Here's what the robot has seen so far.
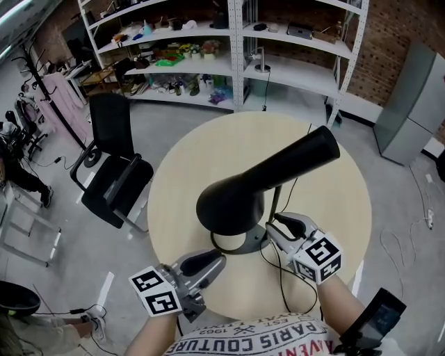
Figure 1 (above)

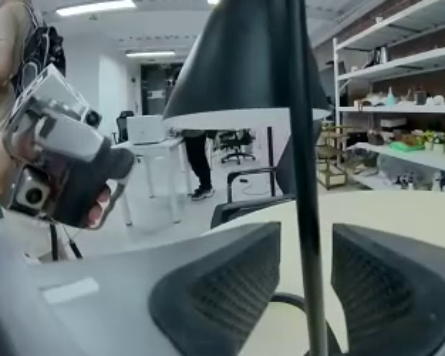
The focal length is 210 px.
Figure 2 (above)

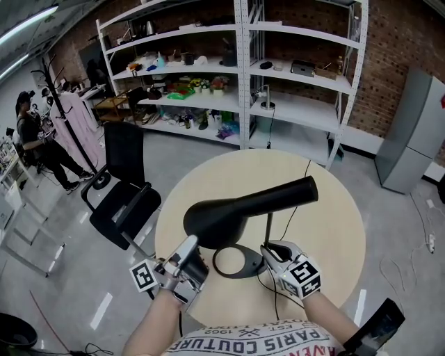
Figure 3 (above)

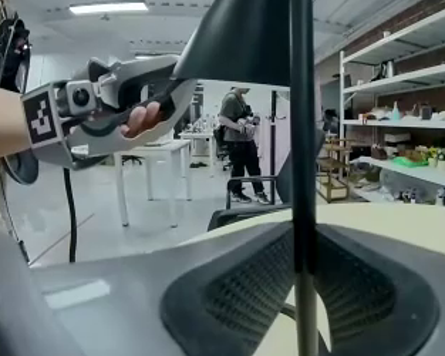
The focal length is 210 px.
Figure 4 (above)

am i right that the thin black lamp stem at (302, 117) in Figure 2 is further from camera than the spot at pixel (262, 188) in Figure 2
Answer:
no
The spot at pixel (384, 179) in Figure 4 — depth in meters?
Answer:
approx. 2.11m
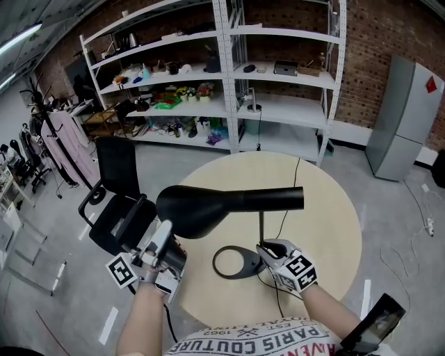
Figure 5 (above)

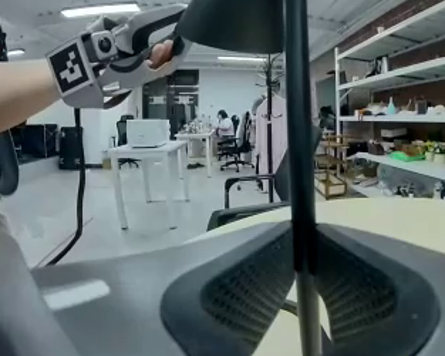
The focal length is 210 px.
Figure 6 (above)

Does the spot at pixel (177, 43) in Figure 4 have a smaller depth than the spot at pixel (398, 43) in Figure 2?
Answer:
no
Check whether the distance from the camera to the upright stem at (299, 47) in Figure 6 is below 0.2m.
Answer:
yes
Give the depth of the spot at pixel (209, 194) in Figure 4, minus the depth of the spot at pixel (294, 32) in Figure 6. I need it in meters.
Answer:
3.03m
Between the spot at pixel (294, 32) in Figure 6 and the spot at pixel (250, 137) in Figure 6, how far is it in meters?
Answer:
approx. 4.24m
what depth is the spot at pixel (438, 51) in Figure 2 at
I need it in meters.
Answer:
approx. 0.75m
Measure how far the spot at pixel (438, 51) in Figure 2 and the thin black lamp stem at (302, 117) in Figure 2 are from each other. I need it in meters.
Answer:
approx. 1.69m
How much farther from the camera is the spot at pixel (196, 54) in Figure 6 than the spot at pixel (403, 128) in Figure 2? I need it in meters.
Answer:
2.67m
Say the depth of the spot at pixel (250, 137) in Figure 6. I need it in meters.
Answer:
approx. 4.22m
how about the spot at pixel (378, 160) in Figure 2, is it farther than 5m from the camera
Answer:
no
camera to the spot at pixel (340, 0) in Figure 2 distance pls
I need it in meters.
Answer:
approx. 2.32m
